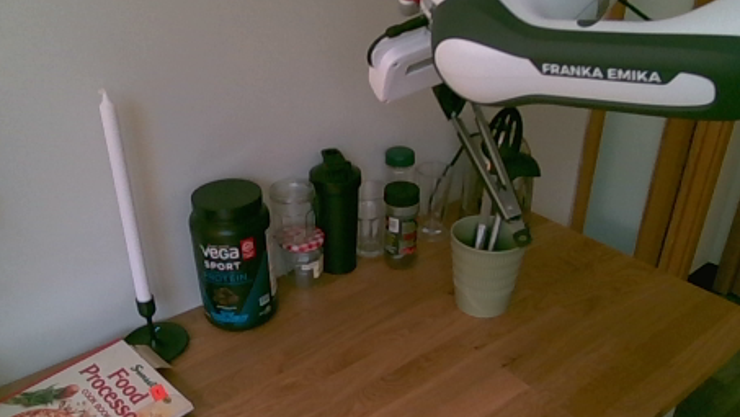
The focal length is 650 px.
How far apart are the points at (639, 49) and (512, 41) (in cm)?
9.0
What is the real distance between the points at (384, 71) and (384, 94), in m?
0.036
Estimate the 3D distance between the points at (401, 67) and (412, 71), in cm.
1.9
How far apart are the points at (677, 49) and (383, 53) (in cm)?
32.1
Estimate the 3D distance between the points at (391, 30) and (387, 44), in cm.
1.7
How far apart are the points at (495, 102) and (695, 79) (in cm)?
15.2
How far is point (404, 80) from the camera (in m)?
0.695
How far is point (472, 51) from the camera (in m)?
0.490
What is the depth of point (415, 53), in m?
0.661
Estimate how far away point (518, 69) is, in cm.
47.8
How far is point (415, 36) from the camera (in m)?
0.660
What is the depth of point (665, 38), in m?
0.402
